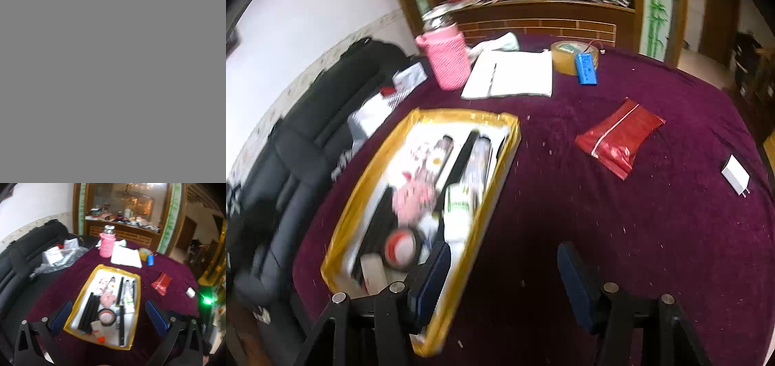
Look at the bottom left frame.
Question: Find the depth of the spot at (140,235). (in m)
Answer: Approximately 1.098 meters

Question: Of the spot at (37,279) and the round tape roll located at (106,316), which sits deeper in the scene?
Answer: The spot at (37,279)

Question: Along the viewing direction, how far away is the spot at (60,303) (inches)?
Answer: Approximately 10.6 inches

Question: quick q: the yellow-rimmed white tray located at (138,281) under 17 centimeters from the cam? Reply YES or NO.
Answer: NO

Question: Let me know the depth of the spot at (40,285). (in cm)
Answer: Approximately 67.8 centimeters

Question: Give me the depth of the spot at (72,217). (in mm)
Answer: Approximately 1214 millimeters

